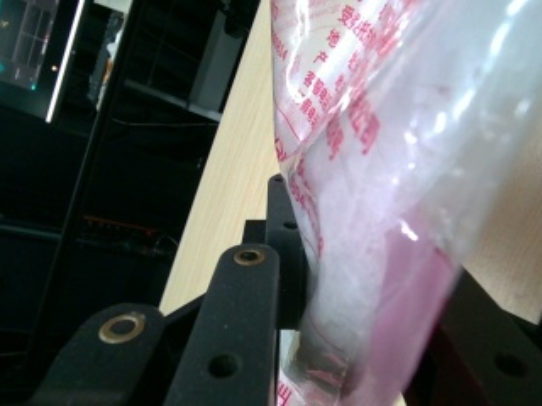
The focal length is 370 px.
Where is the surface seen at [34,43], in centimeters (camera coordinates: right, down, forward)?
(-93.2, -63.4, 150.5)

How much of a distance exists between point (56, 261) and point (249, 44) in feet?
3.343

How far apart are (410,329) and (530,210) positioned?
0.133 metres

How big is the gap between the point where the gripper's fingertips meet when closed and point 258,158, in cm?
29.4

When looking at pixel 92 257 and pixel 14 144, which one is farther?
pixel 14 144

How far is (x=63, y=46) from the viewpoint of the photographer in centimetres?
153.4

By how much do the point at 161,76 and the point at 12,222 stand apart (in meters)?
0.894

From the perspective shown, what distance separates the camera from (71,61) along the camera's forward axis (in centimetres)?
157.7

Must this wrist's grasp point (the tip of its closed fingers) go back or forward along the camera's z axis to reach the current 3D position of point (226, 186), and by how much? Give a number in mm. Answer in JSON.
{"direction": "forward", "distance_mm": 345}

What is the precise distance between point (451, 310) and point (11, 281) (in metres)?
1.784

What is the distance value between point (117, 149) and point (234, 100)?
1.306 metres

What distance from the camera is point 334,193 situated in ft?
0.242

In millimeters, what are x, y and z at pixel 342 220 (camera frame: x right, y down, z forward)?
(14, 3, 71)

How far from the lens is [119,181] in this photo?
1.680 m

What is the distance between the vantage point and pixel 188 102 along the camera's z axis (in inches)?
66.86

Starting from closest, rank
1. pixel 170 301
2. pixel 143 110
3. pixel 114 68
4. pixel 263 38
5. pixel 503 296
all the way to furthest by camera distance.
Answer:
pixel 503 296 < pixel 263 38 < pixel 170 301 < pixel 114 68 < pixel 143 110

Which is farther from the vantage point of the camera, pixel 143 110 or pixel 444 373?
pixel 143 110

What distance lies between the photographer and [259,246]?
79mm

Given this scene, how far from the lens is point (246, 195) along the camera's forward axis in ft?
1.329

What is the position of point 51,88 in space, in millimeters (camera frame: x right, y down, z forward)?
(-904, -473, 1569)

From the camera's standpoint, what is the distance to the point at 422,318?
0.060 meters

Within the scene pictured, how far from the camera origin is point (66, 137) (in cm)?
170.6

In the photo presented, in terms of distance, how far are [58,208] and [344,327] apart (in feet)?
6.631

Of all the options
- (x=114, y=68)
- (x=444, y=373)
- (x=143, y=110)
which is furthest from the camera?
(x=143, y=110)

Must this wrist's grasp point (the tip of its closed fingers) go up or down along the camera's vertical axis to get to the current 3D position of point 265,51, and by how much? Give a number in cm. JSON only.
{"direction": "up", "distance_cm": 18.8}

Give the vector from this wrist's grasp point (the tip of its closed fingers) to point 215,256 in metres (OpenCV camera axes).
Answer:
(-0.080, 0.060, 0.325)
